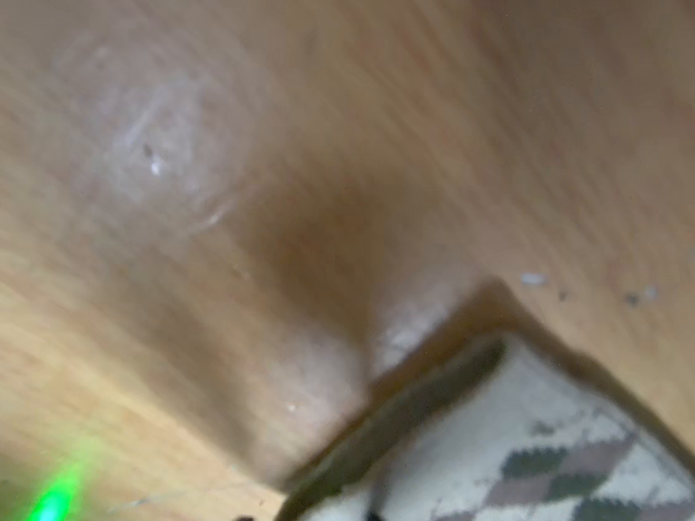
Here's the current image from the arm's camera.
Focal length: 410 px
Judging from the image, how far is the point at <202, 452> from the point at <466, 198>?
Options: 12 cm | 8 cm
8 cm
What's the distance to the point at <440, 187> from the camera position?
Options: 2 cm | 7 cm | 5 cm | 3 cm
7 cm
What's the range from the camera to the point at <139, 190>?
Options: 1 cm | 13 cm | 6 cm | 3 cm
6 cm
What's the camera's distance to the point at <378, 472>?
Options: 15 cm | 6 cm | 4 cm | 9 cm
9 cm
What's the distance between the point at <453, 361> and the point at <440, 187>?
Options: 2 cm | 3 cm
3 cm
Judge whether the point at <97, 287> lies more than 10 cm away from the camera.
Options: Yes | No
No
